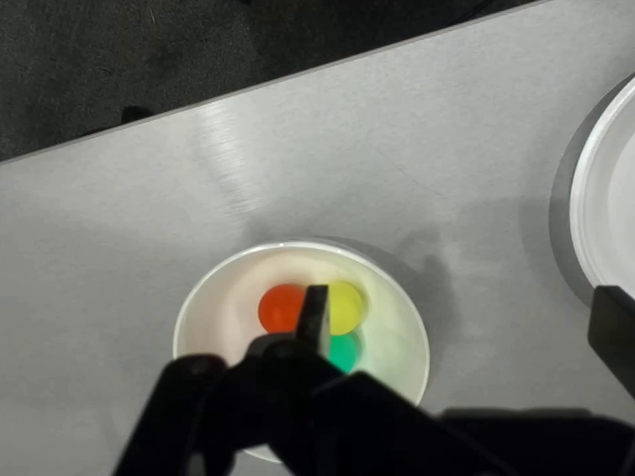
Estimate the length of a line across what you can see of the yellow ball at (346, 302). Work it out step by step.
Actual span: about 3.7 cm
Opposite edges: (345, 282), (348, 332)
Apparent span = sqrt((348 - 345)^2 + (332 - 282)^2) = 50 px
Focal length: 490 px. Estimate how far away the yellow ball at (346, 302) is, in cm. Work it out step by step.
Distance = focal length * actual span / apparent span = 490 * 3.7 / 50 = 36.3 cm
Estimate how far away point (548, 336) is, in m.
0.41
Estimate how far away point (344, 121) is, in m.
0.35
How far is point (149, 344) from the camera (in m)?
0.42
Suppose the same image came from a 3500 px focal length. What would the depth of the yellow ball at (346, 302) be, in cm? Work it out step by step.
Distance = focal length * actual span / apparent span = 3500 * 3.7 / 50 = 259.0 cm
